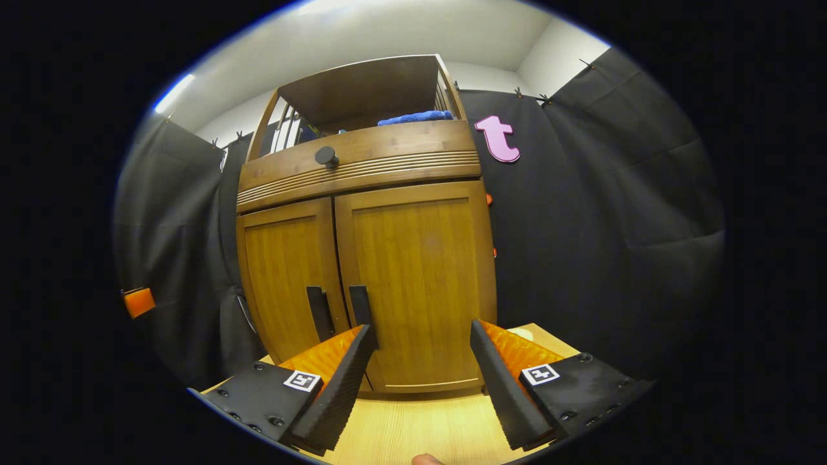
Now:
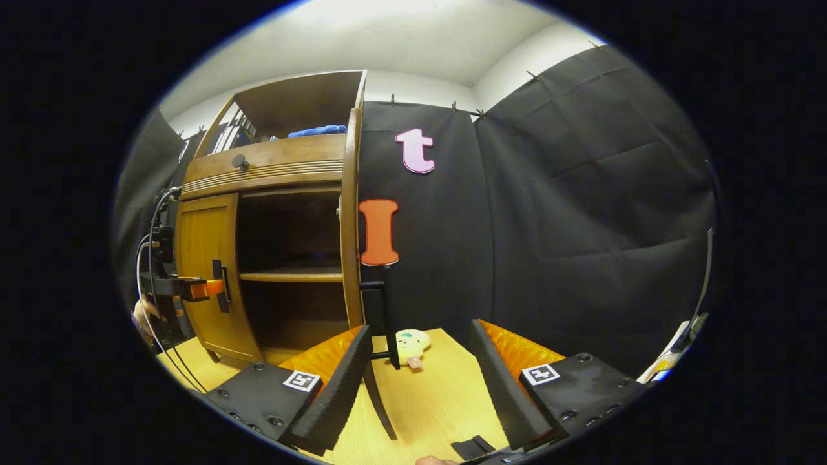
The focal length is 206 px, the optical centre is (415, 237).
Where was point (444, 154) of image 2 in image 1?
[525, 141]
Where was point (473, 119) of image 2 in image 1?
[539, 104]
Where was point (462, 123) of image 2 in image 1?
[533, 109]
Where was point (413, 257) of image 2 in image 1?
[512, 252]
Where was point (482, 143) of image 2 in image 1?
[557, 130]
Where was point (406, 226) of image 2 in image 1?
[502, 219]
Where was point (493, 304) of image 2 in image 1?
[590, 295]
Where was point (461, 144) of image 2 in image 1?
[539, 131]
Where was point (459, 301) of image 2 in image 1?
[554, 295]
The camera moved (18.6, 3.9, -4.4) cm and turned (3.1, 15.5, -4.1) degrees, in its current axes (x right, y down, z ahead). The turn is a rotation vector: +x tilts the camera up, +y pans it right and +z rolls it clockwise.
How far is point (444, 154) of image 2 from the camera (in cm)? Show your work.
Match in image 1: (525, 141)
Lens distortion: too large to triangulate
Depth by eye ~ 102.4 cm
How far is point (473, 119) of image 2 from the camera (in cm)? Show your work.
Match in image 1: (539, 104)
Lens distortion: too large to triangulate
Depth by eye ~ 116.7 cm
